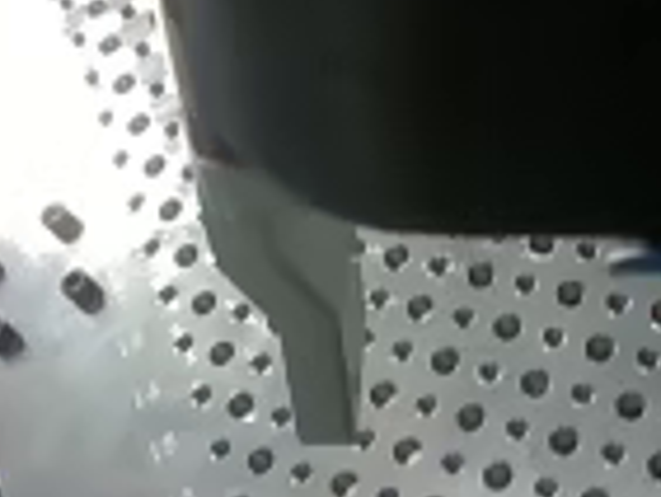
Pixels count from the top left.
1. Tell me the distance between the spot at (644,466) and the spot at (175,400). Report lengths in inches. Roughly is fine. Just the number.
6
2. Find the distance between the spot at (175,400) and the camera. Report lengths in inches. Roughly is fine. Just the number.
17
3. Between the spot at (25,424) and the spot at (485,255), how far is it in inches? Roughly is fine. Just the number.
6
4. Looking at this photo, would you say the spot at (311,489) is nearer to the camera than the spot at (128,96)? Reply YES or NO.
YES
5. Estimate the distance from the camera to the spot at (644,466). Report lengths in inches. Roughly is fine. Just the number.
14
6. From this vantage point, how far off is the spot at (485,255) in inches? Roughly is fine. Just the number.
16
